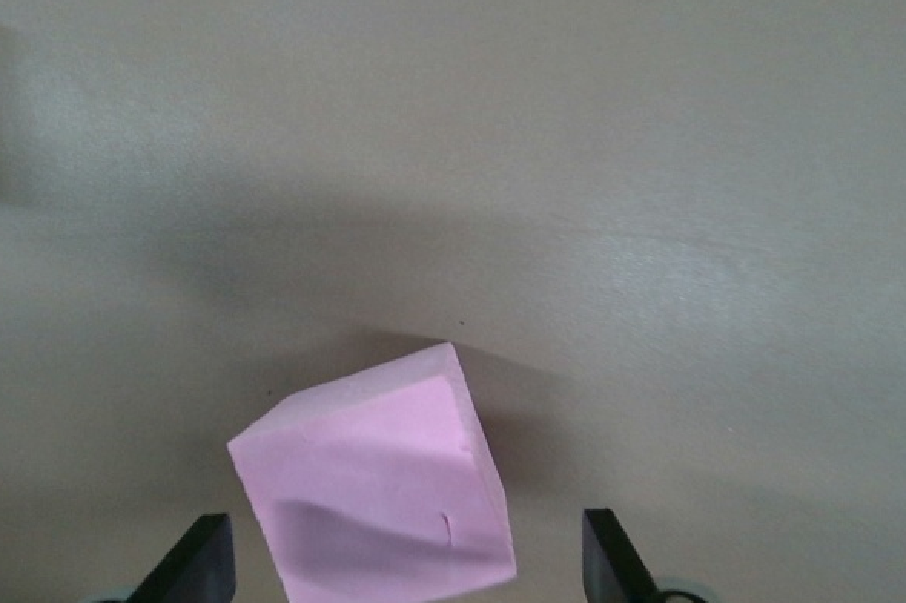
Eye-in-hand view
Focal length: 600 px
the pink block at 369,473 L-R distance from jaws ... Left by 1.0cm.
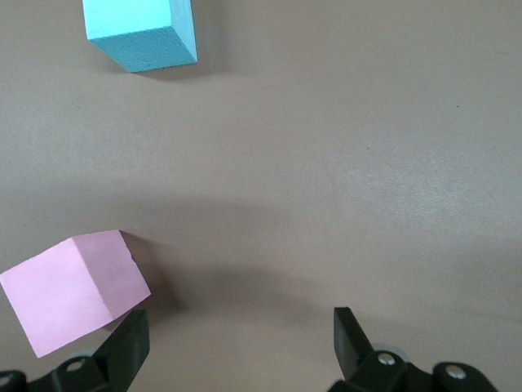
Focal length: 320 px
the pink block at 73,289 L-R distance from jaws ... Left by 11.3cm.
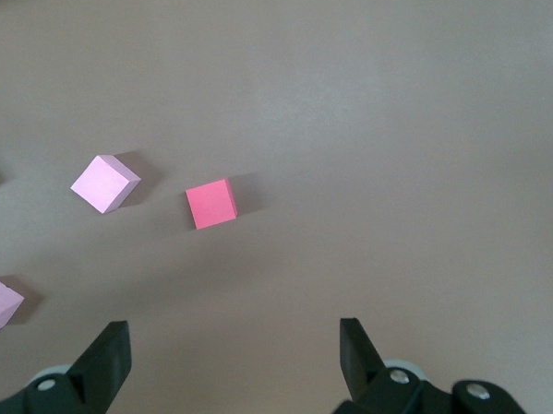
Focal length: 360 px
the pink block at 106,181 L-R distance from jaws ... Left by 20.4cm.
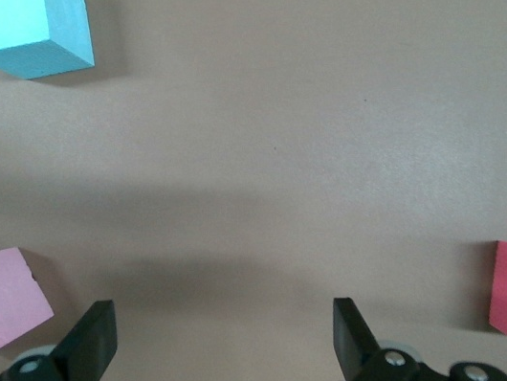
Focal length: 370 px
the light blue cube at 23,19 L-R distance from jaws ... Left by 13.3cm.
